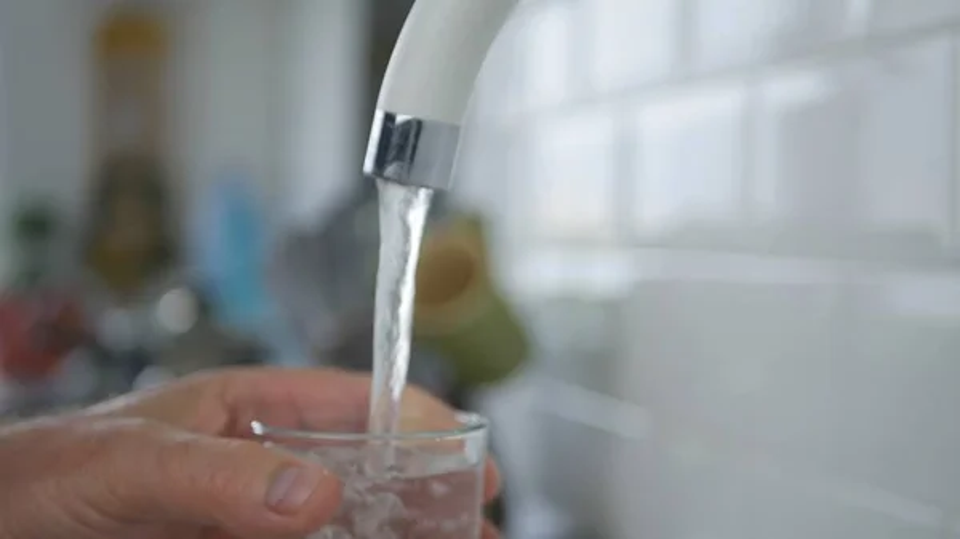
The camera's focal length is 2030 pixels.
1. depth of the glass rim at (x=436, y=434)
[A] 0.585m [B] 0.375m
A
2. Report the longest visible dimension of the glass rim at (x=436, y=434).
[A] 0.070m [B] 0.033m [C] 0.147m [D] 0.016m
A
